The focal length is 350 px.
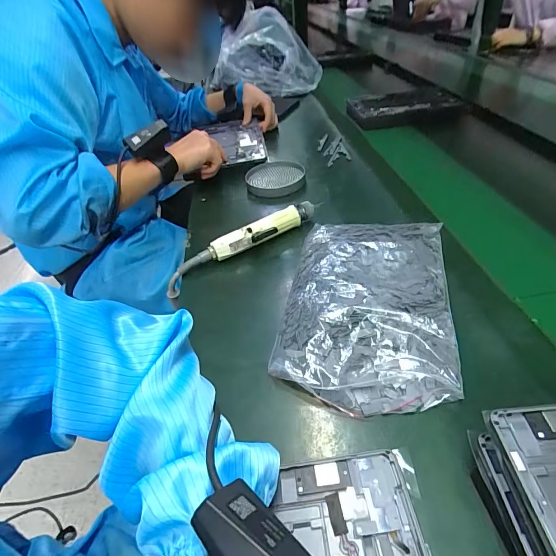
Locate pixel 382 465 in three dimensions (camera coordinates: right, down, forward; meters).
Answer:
(0.079, 0.141, 0.262)

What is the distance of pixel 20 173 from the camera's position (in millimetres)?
437

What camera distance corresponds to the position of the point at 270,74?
112.8cm

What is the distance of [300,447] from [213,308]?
20.3cm

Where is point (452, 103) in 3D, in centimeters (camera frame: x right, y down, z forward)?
(43.9, -43.9, 87.3)

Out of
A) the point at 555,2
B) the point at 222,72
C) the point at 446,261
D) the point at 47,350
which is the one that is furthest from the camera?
the point at 555,2

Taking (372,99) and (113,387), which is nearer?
(113,387)

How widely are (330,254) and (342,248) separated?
0.019 metres

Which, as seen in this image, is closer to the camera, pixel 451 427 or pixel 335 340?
pixel 451 427

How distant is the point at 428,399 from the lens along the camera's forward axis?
0.319m

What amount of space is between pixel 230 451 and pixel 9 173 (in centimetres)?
44.4

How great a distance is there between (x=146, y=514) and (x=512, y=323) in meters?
0.374

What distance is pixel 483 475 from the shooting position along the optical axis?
10.02 inches

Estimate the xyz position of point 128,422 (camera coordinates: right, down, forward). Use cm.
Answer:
(-9.8, 9.4, 22.7)

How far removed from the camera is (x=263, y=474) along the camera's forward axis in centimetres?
23.1

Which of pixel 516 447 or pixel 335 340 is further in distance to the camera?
pixel 335 340

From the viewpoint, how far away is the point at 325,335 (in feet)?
1.190

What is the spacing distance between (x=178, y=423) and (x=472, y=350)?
289mm

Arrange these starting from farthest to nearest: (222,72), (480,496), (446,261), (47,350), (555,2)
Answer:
1. (555,2)
2. (222,72)
3. (446,261)
4. (480,496)
5. (47,350)

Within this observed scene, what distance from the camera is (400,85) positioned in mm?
1011

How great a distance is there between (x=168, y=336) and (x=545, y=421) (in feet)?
0.924

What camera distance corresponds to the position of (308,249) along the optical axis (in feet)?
1.607

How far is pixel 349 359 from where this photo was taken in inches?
13.70
